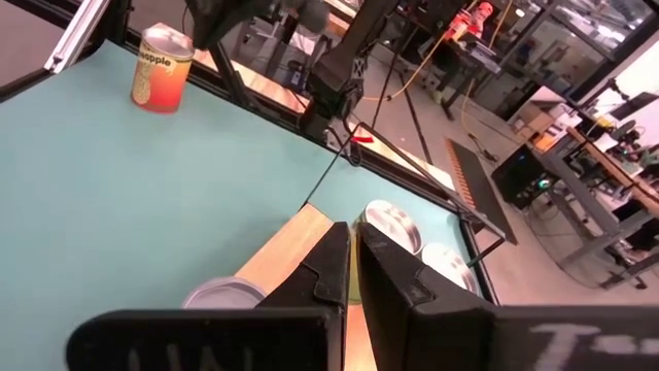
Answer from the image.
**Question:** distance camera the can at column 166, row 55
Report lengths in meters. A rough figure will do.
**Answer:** 0.44 meters

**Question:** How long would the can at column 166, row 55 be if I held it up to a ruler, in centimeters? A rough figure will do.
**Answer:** 12 centimeters

